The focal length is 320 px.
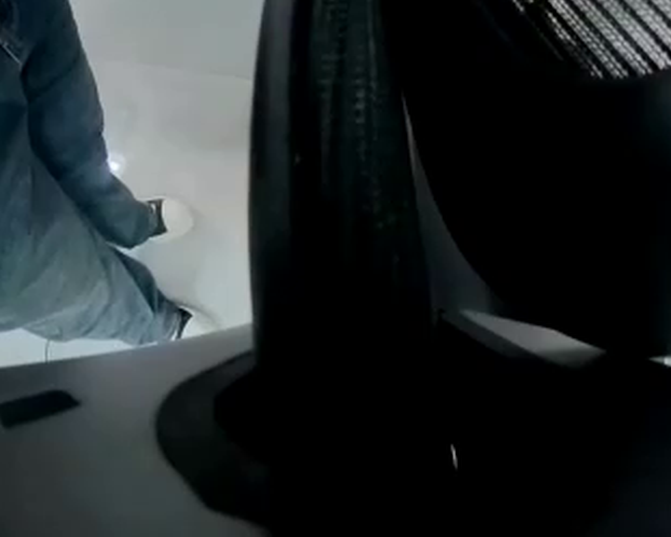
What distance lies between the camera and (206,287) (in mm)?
1002

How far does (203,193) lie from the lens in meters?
1.01

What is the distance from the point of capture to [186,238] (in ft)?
3.30

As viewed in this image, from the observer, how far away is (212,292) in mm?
1002

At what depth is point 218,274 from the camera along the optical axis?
1007mm

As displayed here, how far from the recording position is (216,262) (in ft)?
3.31

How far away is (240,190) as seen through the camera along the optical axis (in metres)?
1.02
